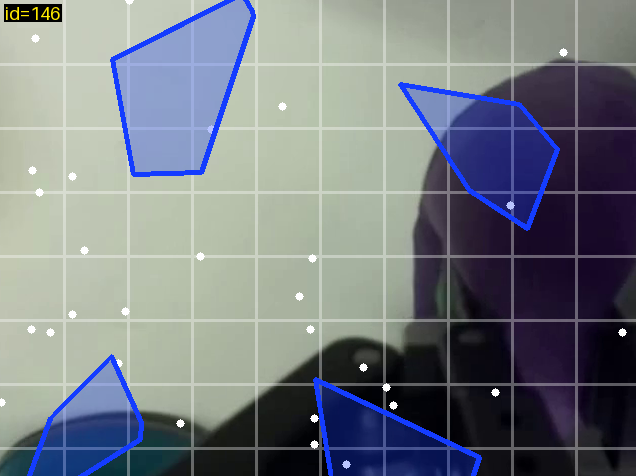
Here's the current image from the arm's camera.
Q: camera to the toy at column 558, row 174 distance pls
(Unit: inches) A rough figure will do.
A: Approximately 5 inches
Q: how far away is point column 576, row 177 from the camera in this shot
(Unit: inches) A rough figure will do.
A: Approximately 5 inches
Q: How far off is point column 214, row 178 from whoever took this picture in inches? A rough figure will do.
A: Approximately 11 inches
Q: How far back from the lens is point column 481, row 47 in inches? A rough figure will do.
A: Approximately 11 inches
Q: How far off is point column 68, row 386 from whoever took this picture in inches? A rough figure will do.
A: Approximately 14 inches
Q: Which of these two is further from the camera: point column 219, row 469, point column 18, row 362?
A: Point column 18, row 362
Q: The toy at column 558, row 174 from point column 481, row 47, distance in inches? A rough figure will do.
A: Approximately 6 inches
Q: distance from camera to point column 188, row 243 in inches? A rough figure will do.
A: Approximately 12 inches
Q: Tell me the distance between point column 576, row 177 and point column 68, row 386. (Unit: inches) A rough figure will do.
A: Approximately 12 inches
